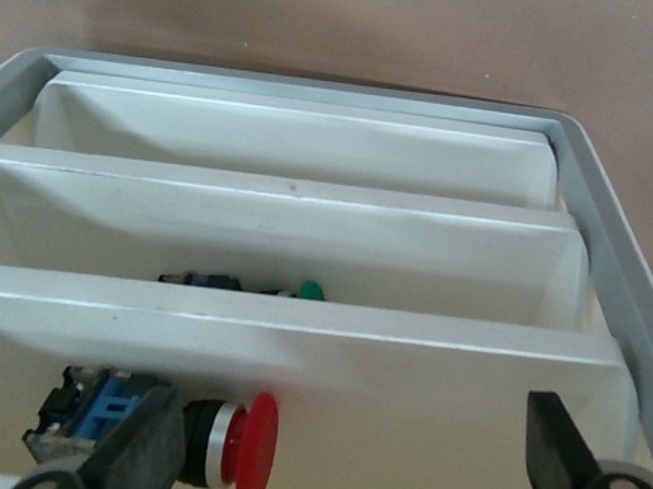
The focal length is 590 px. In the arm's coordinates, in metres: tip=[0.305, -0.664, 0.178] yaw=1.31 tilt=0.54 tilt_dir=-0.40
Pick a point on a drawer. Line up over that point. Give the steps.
Drawer: pixel (282, 333)
Where the gripper would land: (356, 423)
Offset right in the picture ≈ -0.028 m
Offset up in the picture ≈ 0.003 m
Picture right, in the arm's axes = (cos(yaw), sin(yaw)) = (cos(1.31), sin(1.31)) = (0.258, 0.966)
Picture up, in the arm's axes = (-sin(yaw), cos(yaw)) = (-0.966, 0.258)
Move = offset right · picture right + offset up · picture up = -0.028 · (0.258, 0.966) + 0.003 · (-0.966, 0.258) = (-0.010, -0.026) m
New position = tip + move = (0.305, -0.664) + (-0.010, -0.026) = (0.295, -0.690) m
Distance to move = √((-0.010)² + (-0.026)²) = 0.028 m
Already lined up (within 0.02 m)? 0.028 ≥ 0.02, so no
